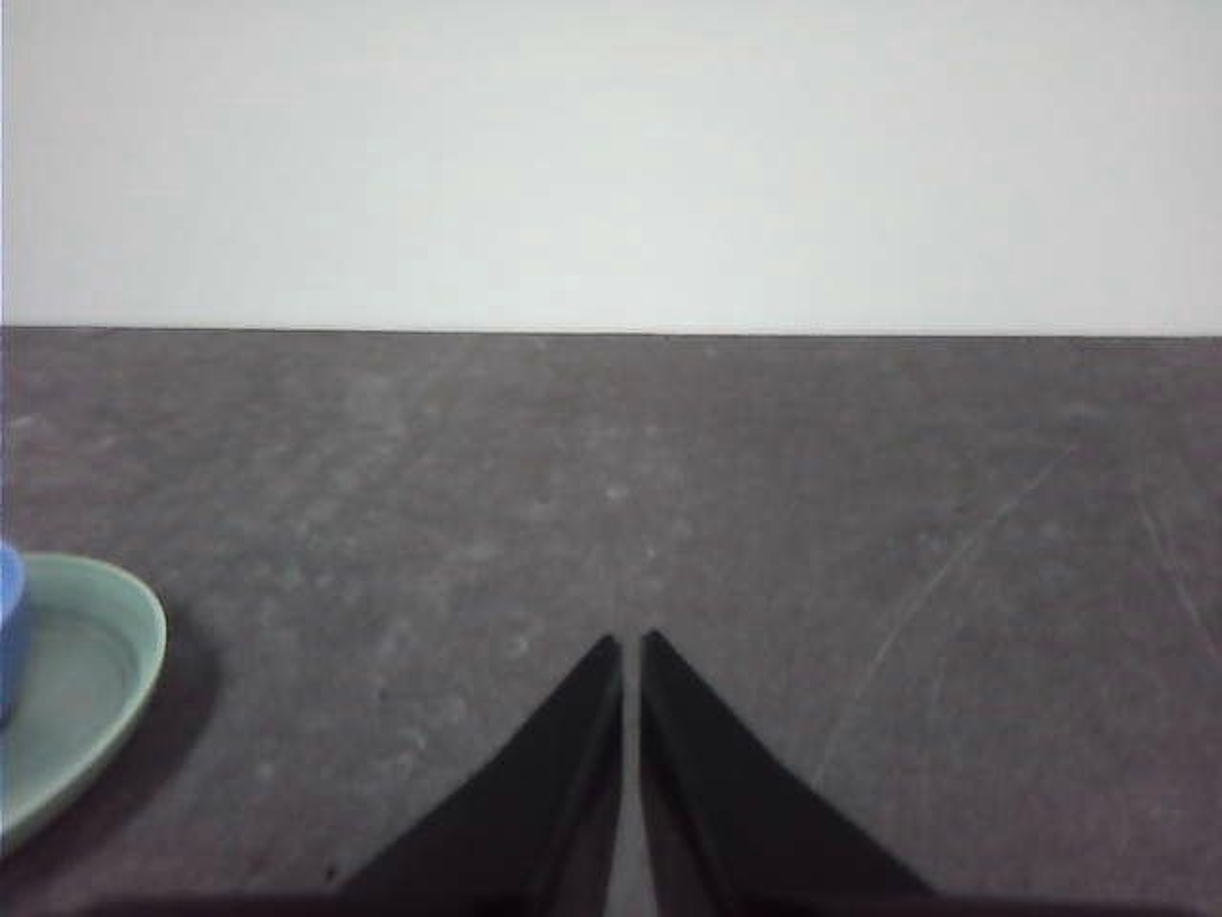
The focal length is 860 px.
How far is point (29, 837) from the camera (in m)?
0.267
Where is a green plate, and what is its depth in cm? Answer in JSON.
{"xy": [100, 621], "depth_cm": 37.1}
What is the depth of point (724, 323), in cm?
72.2
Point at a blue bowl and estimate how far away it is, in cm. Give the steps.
Location: (14, 612)
Endpoints: (15, 551), (15, 703)
Size in the image = 703 - 551 = 152 px
Physical size: about 5.6 cm
Depth = focal length * physical size / size in the image = 860 * 5.6 / 152 = 31.7 cm
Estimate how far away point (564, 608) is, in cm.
39.1
